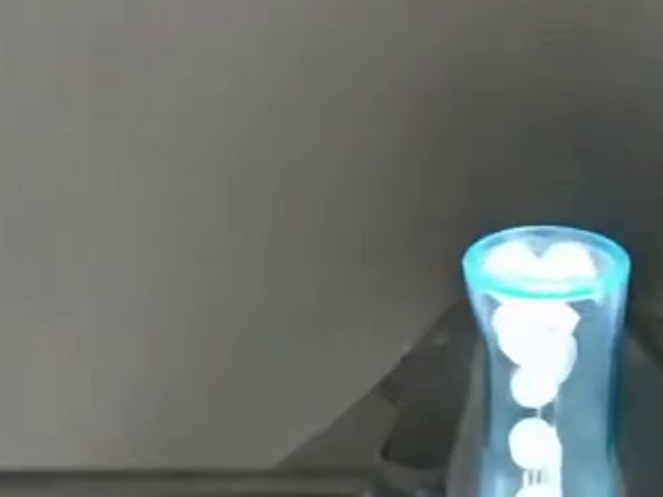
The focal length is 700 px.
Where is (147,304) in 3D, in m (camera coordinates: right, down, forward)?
(-0.032, 0.010, 0.133)

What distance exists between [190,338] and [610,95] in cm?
8.5

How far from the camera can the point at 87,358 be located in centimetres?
14.3

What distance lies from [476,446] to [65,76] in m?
0.087

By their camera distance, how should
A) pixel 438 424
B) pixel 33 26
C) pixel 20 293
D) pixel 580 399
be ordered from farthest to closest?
1. pixel 20 293
2. pixel 33 26
3. pixel 580 399
4. pixel 438 424

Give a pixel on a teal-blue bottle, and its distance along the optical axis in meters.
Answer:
(543, 317), 0.088 meters

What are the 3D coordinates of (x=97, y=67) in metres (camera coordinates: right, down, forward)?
(-0.036, -0.029, 0.117)

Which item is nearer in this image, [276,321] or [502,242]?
[502,242]

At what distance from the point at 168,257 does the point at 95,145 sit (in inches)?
0.86

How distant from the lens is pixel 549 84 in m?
0.095

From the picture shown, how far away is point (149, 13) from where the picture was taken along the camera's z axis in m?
0.111

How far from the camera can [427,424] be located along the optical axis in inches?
2.60

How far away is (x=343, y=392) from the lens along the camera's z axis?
0.129m

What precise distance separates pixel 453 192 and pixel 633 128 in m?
0.029

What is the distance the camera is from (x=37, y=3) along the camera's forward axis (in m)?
0.116

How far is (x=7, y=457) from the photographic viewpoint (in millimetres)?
160

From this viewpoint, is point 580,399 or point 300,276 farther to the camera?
point 300,276

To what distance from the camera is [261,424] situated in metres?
0.137
